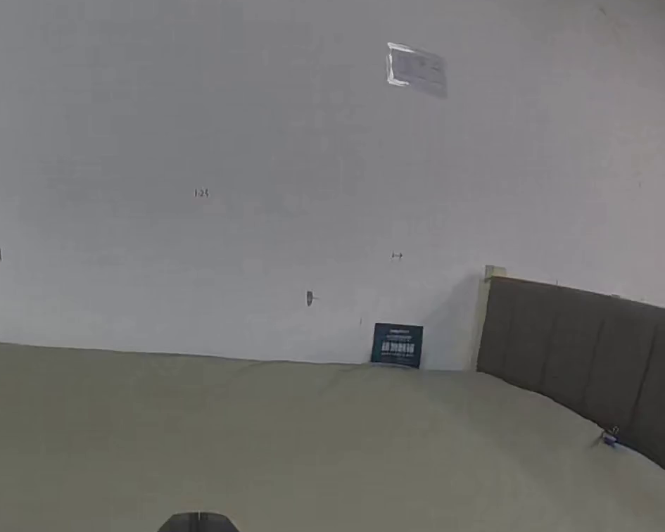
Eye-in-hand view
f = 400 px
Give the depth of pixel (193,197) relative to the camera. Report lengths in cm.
108.1 centimeters
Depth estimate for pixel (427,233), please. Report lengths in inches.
51.1 inches
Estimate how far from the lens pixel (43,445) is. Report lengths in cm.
40.6 centimeters
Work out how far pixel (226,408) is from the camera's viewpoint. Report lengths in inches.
26.7 inches
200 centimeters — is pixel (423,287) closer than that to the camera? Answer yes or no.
yes
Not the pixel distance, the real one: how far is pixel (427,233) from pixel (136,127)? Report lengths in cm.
93.6 centimeters
